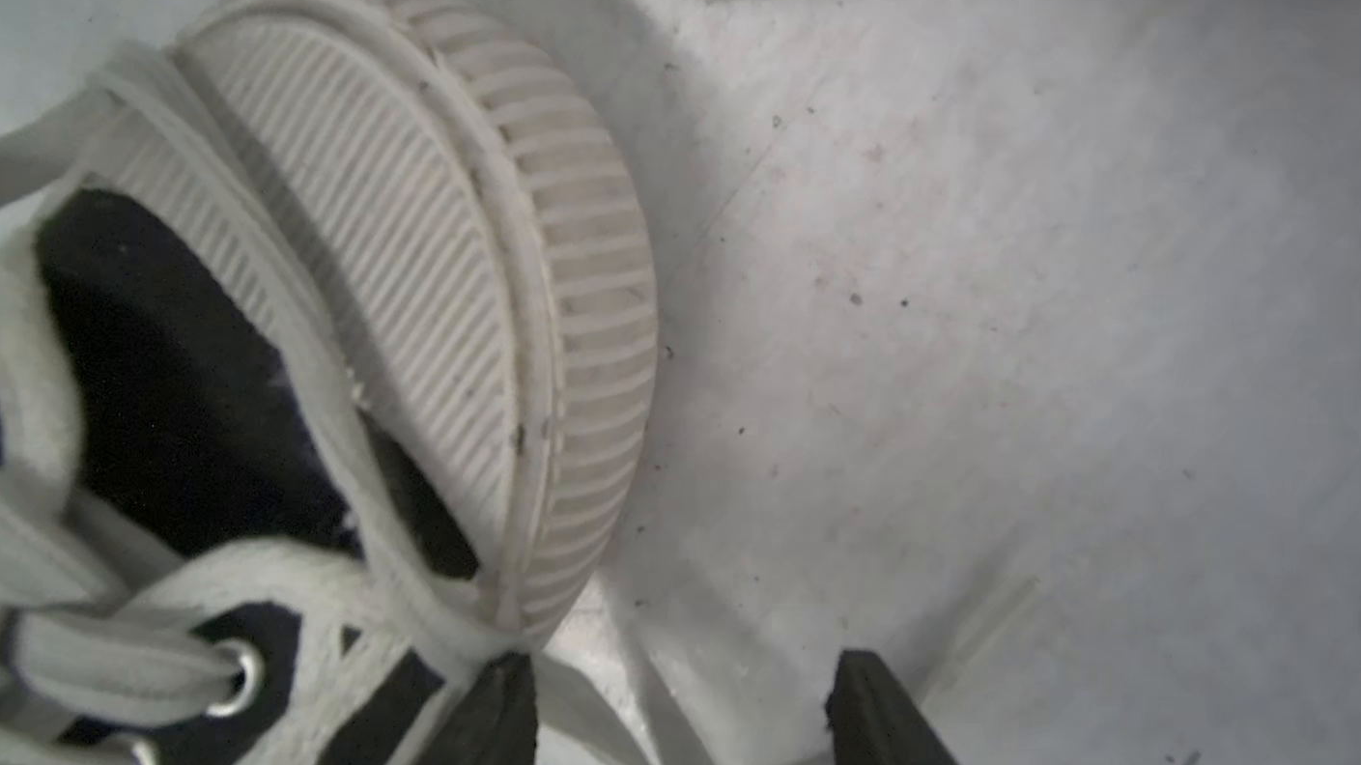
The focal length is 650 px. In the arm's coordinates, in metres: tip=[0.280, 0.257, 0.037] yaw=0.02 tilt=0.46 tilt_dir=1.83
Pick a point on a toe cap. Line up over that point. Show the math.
Toe cap: at (407, 259)
Spot straight below the gripper: (703, 615)
Error right in the picture ≈ -0.033 m
Error up in the picture ≈ 0.057 m
Picture right, in the arm's axes = (cos(yaw), sin(yaw)) = (cos(0.02), sin(0.02)) = (1.000, 0.020)
Picture up, in the arm's axes = (-sin(yaw), cos(yaw)) = (-0.020, 1.000)
Move = error right * picture right + error up * picture up = -0.033 * (1.000, 0.020) + 0.057 * (-0.020, 1.000) = (-0.034, 0.056) m
Target = tip + move = (0.280, 0.257) + (-0.034, 0.056) = (0.246, 0.313) m
Distance to move = sqrt((-0.034)^2 + 0.056^2) = 0.066 m
Lined up before moving (within 0.02 m)? 0.066 >= 0.02, so no
